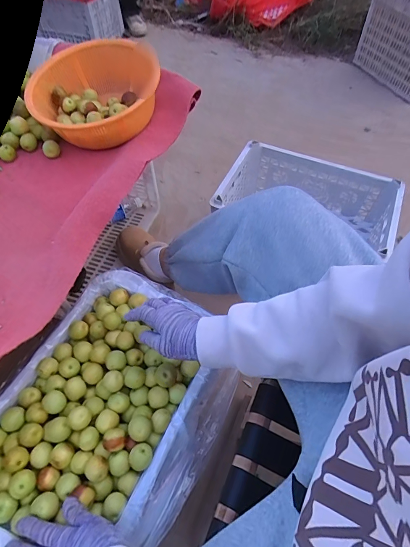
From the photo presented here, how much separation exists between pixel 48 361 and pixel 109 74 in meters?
0.592

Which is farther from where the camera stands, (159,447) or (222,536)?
(159,447)

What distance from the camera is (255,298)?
55.0cm

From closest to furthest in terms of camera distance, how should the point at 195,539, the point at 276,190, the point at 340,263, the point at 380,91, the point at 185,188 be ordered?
the point at 340,263 → the point at 276,190 → the point at 195,539 → the point at 185,188 → the point at 380,91

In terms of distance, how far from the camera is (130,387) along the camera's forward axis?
53.8 cm

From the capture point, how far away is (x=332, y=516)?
23.2 centimetres

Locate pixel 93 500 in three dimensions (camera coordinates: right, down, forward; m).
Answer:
(-0.155, 0.313, 0.452)

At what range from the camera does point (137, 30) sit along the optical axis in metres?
1.587

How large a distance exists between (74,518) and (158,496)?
0.114m

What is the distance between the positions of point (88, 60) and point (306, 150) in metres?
0.915

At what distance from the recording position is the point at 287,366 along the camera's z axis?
0.394m

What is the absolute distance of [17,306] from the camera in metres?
0.477

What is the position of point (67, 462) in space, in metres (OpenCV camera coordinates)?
(-0.201, 0.278, 0.480)

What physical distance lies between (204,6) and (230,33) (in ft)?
0.882

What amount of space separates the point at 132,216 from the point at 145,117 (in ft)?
1.387

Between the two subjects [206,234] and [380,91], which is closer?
[206,234]

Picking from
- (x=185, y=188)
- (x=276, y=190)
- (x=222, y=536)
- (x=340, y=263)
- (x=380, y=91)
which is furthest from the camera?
(x=380, y=91)

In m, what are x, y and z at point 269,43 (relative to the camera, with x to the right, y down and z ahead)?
(0.272, -0.966, 1.370)

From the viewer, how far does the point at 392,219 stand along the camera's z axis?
0.763 metres

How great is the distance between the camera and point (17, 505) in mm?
451

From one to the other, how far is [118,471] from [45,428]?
0.134 m

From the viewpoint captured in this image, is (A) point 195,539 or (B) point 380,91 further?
(B) point 380,91

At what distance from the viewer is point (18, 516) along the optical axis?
0.451 metres
